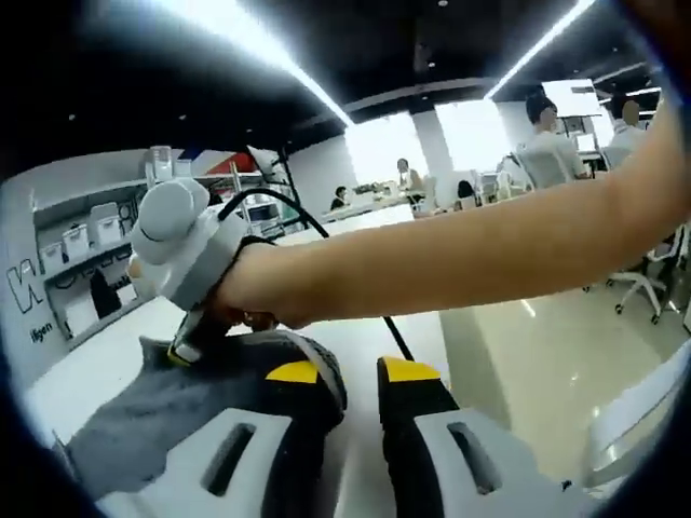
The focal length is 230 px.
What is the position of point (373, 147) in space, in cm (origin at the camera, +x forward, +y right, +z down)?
(432.1, 47.8, -230.2)

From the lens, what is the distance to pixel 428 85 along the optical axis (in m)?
3.02

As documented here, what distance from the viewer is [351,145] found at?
4419 millimetres

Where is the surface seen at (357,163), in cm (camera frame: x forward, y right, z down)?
(448.4, 16.8, -198.6)

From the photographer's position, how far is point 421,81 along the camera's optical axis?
293.2 centimetres

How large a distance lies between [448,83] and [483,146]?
57.33 inches

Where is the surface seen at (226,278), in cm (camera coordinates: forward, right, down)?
(13.1, -7.9, 1.3)

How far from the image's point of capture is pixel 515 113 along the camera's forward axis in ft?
10.22

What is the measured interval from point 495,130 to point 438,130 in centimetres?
124.1

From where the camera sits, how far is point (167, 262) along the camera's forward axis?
11.5 centimetres

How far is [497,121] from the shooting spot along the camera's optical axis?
3351 mm

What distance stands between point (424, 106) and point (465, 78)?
3.963 feet

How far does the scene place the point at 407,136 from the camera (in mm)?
4075

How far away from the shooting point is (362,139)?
4.33 meters

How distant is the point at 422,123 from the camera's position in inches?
153.13

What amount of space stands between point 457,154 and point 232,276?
15.732ft

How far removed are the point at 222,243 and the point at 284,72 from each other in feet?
11.09
